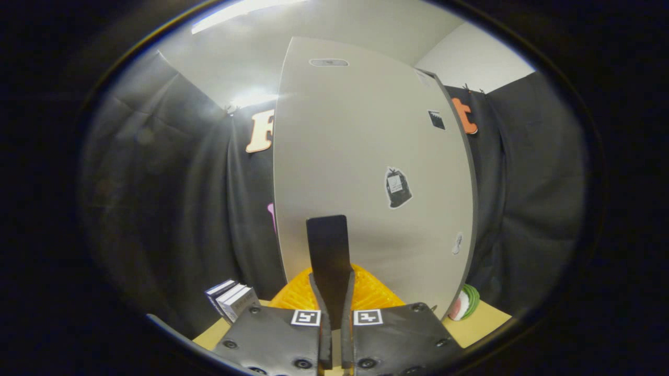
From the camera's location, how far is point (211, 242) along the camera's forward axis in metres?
0.658

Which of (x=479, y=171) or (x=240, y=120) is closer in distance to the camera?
(x=479, y=171)

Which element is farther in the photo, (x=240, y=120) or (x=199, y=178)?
(x=240, y=120)

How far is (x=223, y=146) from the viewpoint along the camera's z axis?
2.668 ft

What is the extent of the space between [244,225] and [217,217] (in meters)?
0.164

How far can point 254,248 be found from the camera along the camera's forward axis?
76.1cm

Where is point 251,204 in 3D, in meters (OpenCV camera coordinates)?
(-0.437, 0.056, 0.780)

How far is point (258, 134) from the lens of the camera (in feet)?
2.673

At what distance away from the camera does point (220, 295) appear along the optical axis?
1.016 feet

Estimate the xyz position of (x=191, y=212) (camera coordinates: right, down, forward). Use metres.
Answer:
(-0.681, 0.094, 0.573)

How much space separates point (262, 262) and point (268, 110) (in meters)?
0.957

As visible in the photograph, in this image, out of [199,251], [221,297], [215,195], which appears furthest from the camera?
[215,195]

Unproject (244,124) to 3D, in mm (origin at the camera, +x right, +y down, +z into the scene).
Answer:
(-565, -486, 842)

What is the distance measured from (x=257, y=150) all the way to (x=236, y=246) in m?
0.606

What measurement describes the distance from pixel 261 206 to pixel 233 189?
234mm

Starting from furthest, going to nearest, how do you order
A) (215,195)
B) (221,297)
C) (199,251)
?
(215,195) → (199,251) → (221,297)

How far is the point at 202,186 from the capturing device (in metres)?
0.655

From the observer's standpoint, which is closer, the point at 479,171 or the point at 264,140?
the point at 479,171

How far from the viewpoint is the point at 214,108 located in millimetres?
688

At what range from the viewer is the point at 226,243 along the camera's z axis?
75.4cm

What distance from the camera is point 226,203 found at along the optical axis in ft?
2.680

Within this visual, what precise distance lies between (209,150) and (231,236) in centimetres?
55.9

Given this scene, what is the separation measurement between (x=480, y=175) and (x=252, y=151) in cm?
119.0
